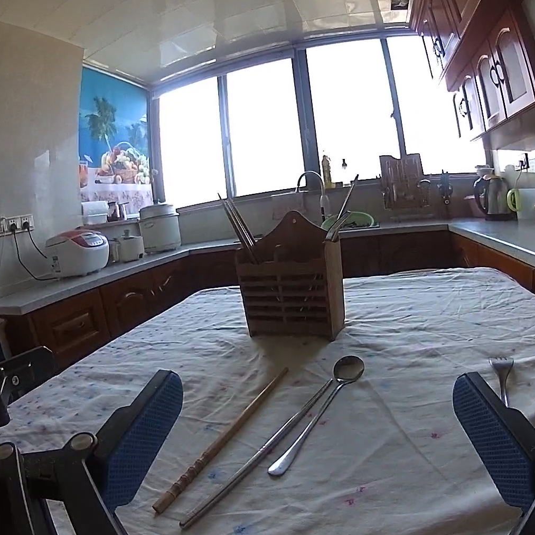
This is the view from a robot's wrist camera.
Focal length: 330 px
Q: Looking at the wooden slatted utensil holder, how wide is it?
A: ~15.9 cm.
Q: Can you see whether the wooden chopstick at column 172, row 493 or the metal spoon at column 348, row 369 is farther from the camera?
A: The metal spoon.
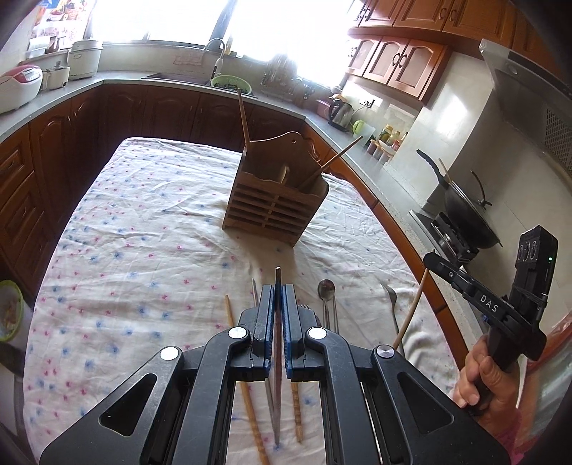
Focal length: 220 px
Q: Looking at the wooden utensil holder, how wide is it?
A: ~14.7 cm.
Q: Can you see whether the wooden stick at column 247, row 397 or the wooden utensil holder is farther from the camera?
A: The wooden utensil holder.
